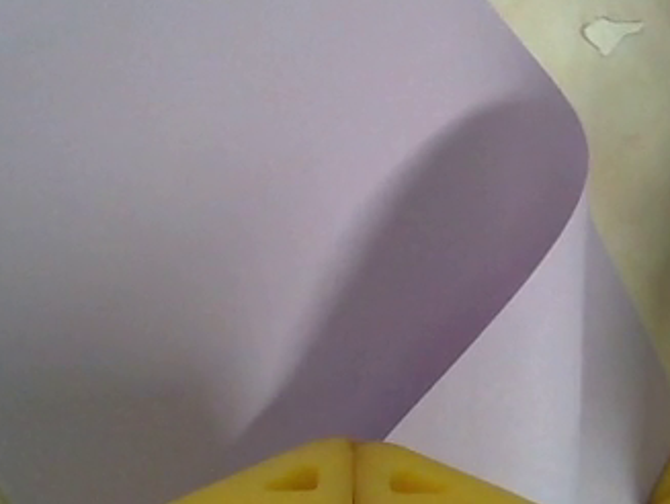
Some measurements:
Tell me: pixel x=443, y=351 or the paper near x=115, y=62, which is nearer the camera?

the paper near x=115, y=62

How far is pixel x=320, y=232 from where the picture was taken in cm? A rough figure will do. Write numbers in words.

eleven centimetres

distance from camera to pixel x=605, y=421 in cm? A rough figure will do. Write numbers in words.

fourteen centimetres

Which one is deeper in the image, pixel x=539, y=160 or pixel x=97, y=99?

pixel x=539, y=160

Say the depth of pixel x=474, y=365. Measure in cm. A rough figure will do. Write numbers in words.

thirteen centimetres

